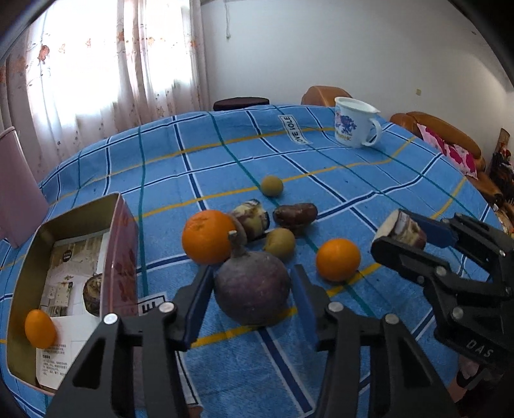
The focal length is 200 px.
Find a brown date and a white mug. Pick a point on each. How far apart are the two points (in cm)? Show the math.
Brown date: at (296, 213), depth ~ 17.3 cm
White mug: at (353, 125), depth ~ 32.9 cm
Difference in the image plane ~ 25.3 cm
Depth difference = 32.9 - 17.3 = 15.6 cm
Distance = sqrt(difference in the image plane**2 + depth difference**2) = sqrt(25.3**2 + 15.6**2) = 29.7 cm
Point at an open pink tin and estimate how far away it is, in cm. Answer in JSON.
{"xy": [120, 244], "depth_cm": 14.0}
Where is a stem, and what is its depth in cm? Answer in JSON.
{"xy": [237, 246], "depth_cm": 11.4}
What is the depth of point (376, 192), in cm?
23.1
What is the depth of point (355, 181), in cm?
24.9
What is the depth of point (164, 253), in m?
0.172
